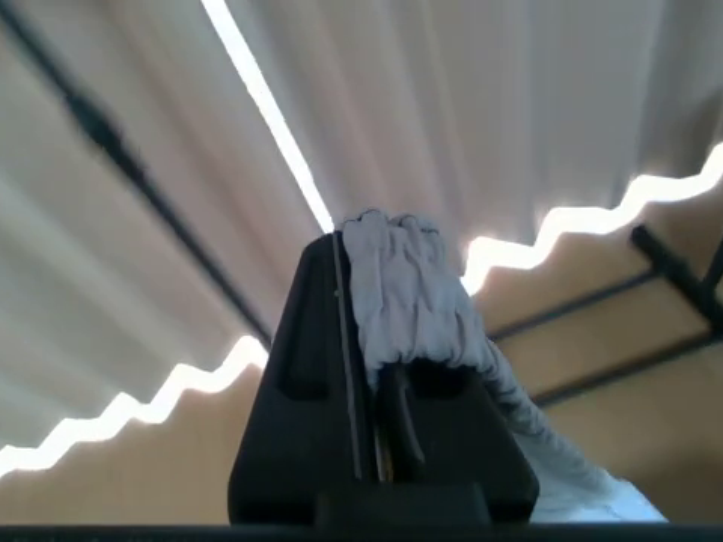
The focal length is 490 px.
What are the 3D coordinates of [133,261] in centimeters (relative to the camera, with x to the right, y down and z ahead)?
(-39.9, -1.8, 81.8)

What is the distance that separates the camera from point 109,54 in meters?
0.59

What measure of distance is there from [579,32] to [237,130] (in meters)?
0.54

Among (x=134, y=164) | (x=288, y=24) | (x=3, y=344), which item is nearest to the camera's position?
(x=134, y=164)

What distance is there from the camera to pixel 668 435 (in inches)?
34.01

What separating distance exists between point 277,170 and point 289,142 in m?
0.05

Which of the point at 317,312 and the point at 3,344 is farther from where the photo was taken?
the point at 3,344

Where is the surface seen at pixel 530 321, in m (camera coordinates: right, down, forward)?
(0.344, 0.103, 1.040)

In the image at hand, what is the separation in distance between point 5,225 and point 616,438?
1.07m

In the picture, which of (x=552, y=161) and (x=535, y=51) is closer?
(x=535, y=51)

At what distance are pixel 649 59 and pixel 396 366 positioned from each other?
3.041 ft

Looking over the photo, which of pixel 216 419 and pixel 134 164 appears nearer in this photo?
pixel 134 164

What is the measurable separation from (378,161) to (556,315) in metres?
0.50

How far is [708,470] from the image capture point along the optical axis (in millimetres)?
824

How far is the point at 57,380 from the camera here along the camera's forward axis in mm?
954

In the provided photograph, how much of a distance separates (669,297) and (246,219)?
822 mm

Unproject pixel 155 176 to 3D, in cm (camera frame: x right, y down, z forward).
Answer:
(-31.1, -14.3, 71.0)

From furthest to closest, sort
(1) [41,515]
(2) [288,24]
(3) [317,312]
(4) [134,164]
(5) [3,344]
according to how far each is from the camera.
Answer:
1. (1) [41,515]
2. (5) [3,344]
3. (2) [288,24]
4. (4) [134,164]
5. (3) [317,312]

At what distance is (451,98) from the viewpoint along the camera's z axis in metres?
0.78

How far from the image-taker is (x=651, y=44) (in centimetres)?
79.2

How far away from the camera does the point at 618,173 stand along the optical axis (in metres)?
0.98

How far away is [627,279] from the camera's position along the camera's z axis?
1.04 metres

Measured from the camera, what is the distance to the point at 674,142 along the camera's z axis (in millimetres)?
970
